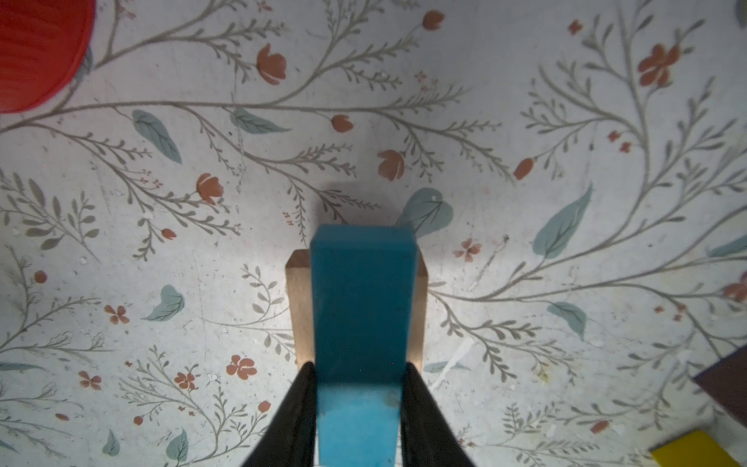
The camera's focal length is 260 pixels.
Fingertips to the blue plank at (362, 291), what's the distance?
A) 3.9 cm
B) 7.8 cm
A)
